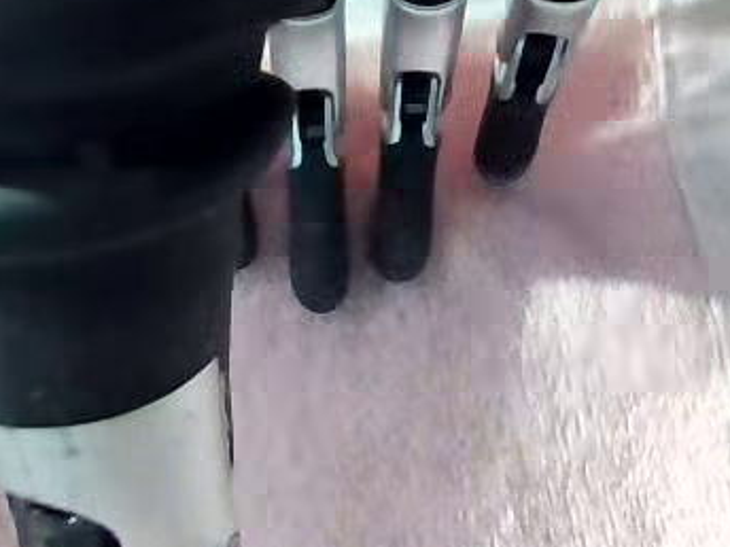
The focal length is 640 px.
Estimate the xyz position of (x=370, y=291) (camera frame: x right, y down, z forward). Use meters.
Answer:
(0.001, 0.004, 0.156)

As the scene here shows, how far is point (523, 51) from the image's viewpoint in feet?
0.431

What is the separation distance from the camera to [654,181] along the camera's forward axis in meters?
0.159

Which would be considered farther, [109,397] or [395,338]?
[395,338]

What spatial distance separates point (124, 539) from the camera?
69 millimetres

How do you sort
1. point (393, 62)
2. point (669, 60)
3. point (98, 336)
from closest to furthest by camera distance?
point (98, 336) → point (393, 62) → point (669, 60)

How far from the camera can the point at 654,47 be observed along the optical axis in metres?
0.166

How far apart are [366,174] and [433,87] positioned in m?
0.030

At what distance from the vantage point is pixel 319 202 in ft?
0.458

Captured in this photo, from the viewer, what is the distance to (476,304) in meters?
0.154

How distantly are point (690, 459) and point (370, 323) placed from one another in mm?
78

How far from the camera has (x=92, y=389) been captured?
0.060 m

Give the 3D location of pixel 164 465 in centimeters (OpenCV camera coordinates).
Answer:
(-2.2, 2.1, 6.9)

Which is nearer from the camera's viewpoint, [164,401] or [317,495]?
[164,401]

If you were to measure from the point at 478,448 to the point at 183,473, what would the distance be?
8.6 centimetres

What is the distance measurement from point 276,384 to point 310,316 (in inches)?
0.70

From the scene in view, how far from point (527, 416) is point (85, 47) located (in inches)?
4.97

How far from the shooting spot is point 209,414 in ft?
0.253

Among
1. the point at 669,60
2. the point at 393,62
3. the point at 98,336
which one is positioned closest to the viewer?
the point at 98,336

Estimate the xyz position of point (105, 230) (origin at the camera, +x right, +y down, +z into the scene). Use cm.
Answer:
(-2.1, -0.4, 5.0)

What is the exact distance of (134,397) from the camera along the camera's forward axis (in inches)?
2.49

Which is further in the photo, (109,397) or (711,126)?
(711,126)
